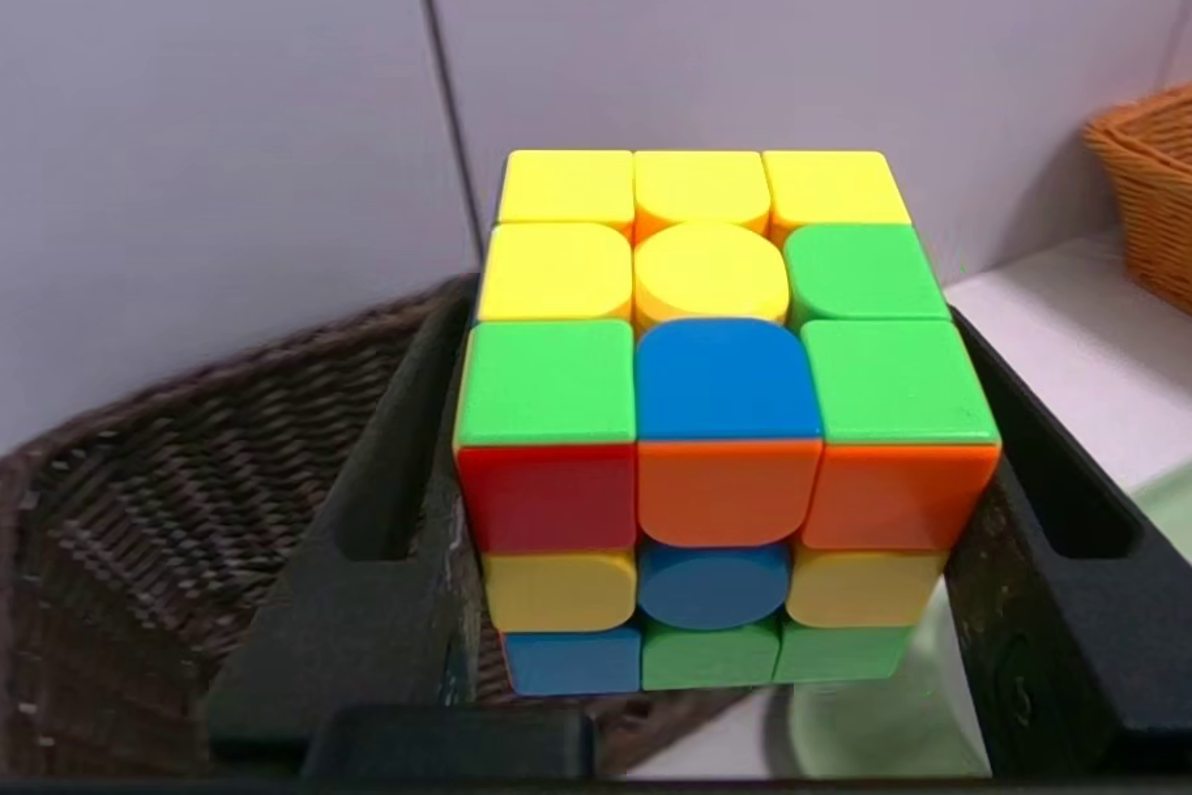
I need the width of the multicoloured cube seen at (x=727, y=434). Answer in inches. Number only. Answer: 2.3
Estimate the real-world distance between the multicoloured cube seen at (x=727, y=434) and the dark basket seen at (x=136, y=518). Answer in inches. Number only. Answer: 11.5
For this photo, is the multicoloured cube seen at (x=727, y=434) or the dark basket seen at (x=136, y=518) closer to the camera? Answer: multicoloured cube
Along whichever side is longest, how long is the multicoloured cube seen at (x=727, y=434)? Answer in inches. Number only. Answer: 3.2
